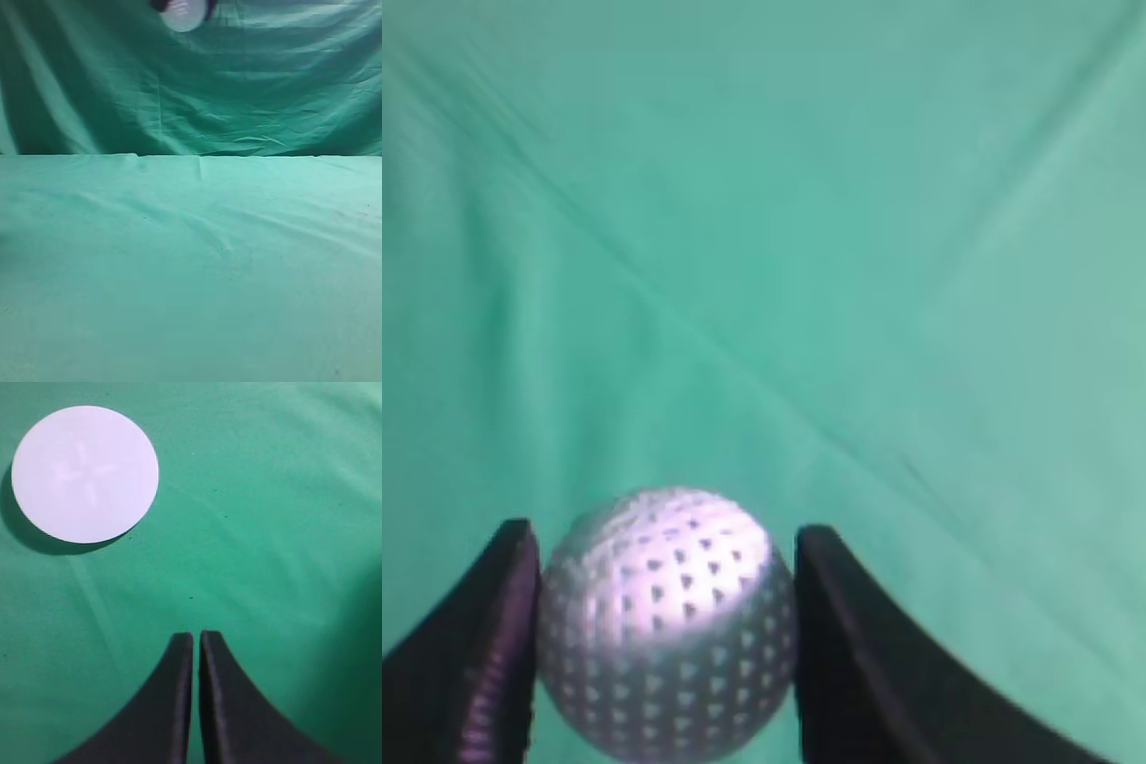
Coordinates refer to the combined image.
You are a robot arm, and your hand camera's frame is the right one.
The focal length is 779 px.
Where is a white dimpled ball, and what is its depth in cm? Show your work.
Location: (667, 629)
Edge pixels: (539, 625), (794, 625)
Size in pixels = 794 − 539 = 255 px
Real size ≈ 3.4 cm
Depth = focal length × real size ÷ size in pixels = 779 × 3.4 ÷ 255 = 10.4 cm
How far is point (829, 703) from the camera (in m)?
0.091
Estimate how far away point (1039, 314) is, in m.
0.303
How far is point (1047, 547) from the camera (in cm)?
29.5
